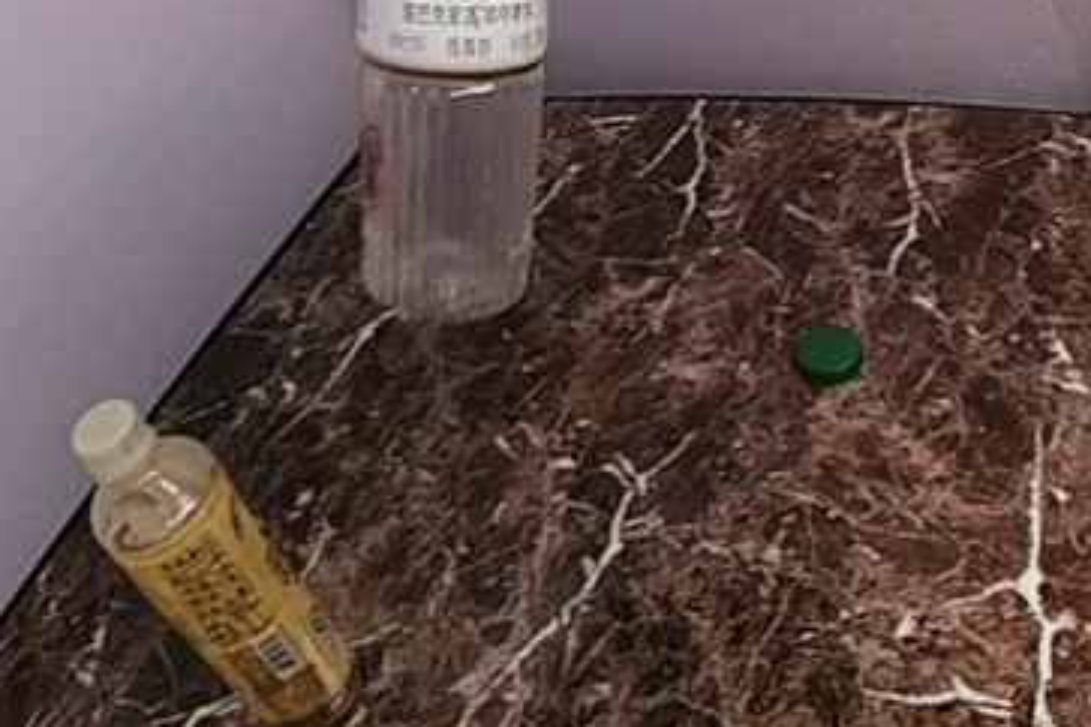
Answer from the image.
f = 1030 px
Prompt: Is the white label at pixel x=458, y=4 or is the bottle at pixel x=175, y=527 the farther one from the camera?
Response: the bottle

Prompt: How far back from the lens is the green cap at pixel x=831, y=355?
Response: 56.0 centimeters

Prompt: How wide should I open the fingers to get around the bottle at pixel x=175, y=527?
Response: 5.6 centimeters

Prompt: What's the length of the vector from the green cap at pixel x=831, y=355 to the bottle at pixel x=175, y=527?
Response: 38.0 centimeters

